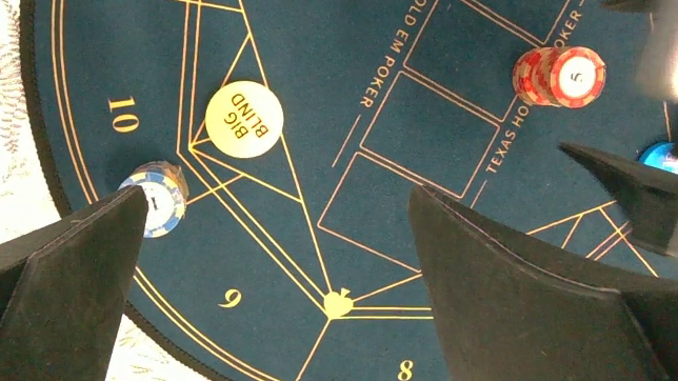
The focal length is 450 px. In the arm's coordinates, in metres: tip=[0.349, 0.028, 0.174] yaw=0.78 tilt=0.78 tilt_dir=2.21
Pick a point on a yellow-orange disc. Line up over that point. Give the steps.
Yellow-orange disc: pixel (245, 113)
Going straight down, the gripper lands at: (250, 138)
Error right in the image ≈ -0.003 m
Error up in the image ≈ 0.017 m
Image right, in the arm's axes = (cos(yaw), sin(yaw)) = (cos(0.78), sin(0.78)) = (0.711, 0.703)
Image up, in the arm's axes = (-sin(yaw), cos(yaw)) = (-0.703, 0.711)
Move = error right × image right + error up × image up = -0.003 × (0.711, 0.703) + 0.017 × (-0.703, 0.711) = (-0.014, 0.010) m
New position = tip + move = (0.349, 0.028) + (-0.014, 0.010) = (0.335, 0.038) m
Distance to move = √((-0.014)² + 0.010²) = 0.017 m
Lined up before moving (within 0.02 m)? 0.017 < 0.02, so yes
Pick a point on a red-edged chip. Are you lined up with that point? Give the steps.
Red-edged chip: pixel (577, 78)
Going straight down, the gripper lands at: (250, 138)
Error right in the image ≈ 0.214 m
Error up in the image ≈ 0.041 m
Image right, in the arm's axes = (cos(yaw), sin(yaw)) = (cos(0.78), sin(0.78)) = (0.711, 0.703)
Image up, in the arm's axes = (-sin(yaw), cos(yaw)) = (-0.703, 0.711)
Move = error right × image right + error up × image up = 0.214 × (0.711, 0.703) + 0.041 × (-0.703, 0.711) = (0.123, 0.180) m
New position = tip + move = (0.349, 0.028) + (0.123, 0.180) = (0.472, 0.208) m
Distance to move = √(0.123² + 0.180²) = 0.218 m
Lined up (within 0.02 m)? 0.218 ≥ 0.02, so no
